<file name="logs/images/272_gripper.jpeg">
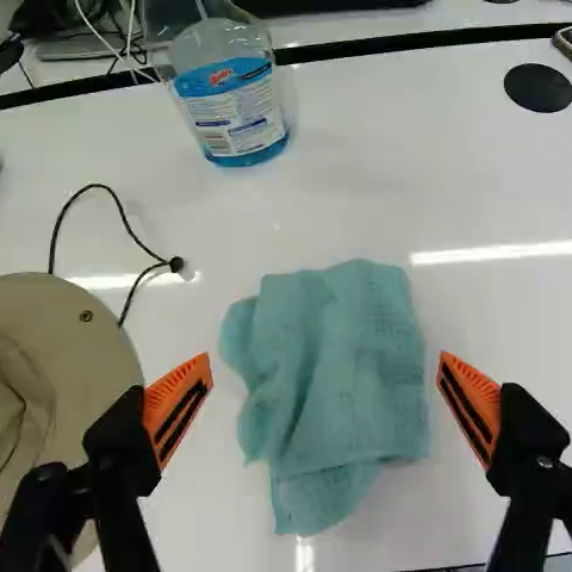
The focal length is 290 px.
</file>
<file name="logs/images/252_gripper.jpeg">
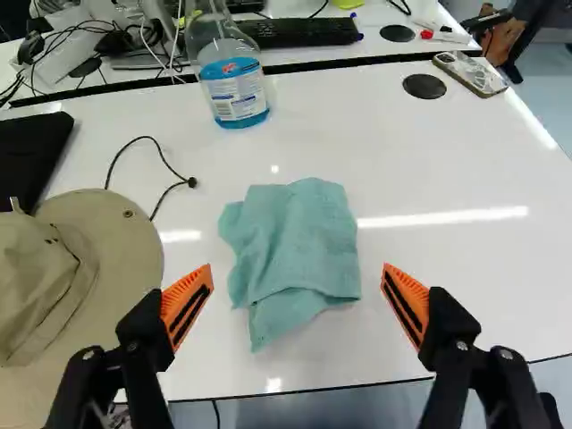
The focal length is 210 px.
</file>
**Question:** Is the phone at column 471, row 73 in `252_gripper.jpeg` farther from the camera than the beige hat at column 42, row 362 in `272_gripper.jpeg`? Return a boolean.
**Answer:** True

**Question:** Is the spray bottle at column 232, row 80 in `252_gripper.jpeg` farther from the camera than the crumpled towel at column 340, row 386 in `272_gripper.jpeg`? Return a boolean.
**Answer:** True

